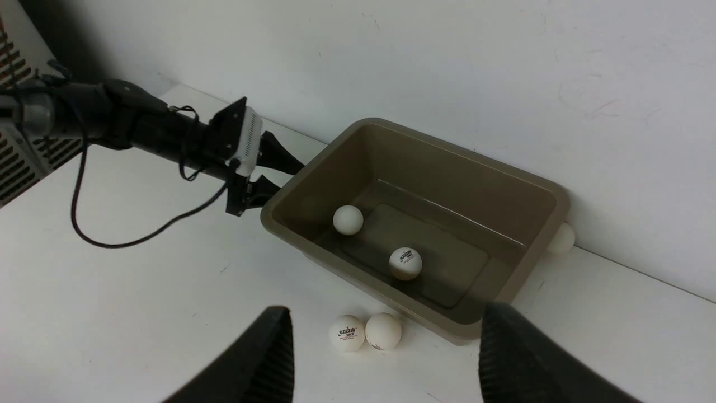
Identify the white table tennis ball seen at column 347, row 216 and give its position relative to the camera as x, y, z in m, using the axes x right, y down, z forward.
-0.029, 0.007, 0.664
